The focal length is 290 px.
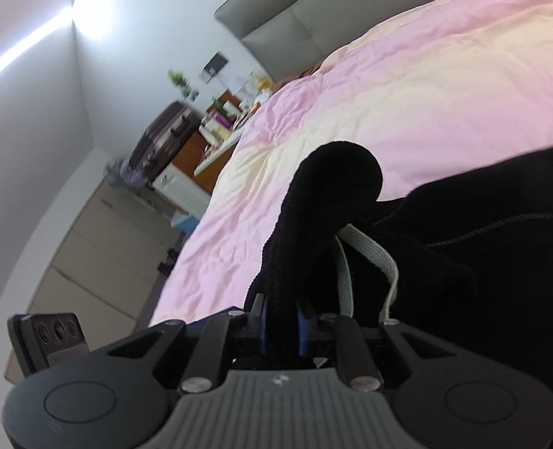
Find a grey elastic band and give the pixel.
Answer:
(378, 260)

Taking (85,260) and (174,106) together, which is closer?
(174,106)

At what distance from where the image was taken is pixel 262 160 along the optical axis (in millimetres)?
707

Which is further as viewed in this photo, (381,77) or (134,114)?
(134,114)

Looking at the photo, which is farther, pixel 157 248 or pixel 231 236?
pixel 157 248

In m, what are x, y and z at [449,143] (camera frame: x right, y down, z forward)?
(0.199, -0.096, 0.277)

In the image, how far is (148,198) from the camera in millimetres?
2725

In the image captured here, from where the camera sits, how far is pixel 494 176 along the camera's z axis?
0.633 ft

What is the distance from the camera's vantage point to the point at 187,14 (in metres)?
1.162

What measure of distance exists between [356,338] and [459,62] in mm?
464

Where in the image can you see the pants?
[324, 206]

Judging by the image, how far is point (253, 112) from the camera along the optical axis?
1308 millimetres

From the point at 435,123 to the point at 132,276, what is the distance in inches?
114.71

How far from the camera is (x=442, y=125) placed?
30.0cm

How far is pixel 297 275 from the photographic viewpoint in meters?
0.109

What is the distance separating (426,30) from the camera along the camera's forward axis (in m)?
0.426

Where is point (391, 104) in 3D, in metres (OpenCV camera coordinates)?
(0.187, -0.199, 0.413)

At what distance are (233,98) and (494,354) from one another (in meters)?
1.745

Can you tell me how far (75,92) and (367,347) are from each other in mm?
2693
